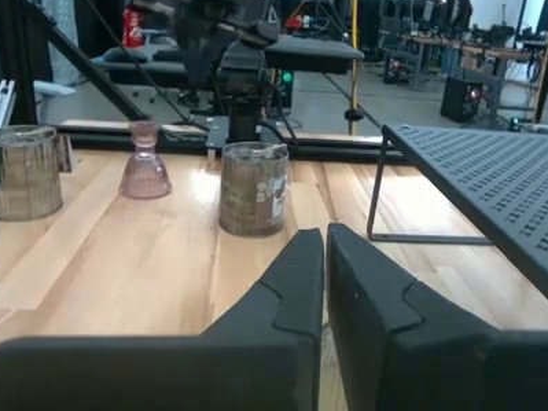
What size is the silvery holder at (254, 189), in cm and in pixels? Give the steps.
True size ≈ 10.7 cm
Edges: (251, 236), (256, 141)
Apparent size = sqrt((256 - 251)^2 + (236 - 141)^2) = 95 px
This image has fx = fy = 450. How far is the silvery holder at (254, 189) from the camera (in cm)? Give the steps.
Distance = focal length * true size / apparent size = 450 * 10.7 / 95 = 50.7 cm
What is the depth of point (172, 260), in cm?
44.1
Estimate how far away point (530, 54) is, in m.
3.08
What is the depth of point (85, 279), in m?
0.40
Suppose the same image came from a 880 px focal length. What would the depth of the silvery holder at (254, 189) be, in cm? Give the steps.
Distance = focal length * true size / apparent size = 880 * 10.7 / 95 = 99.1 cm
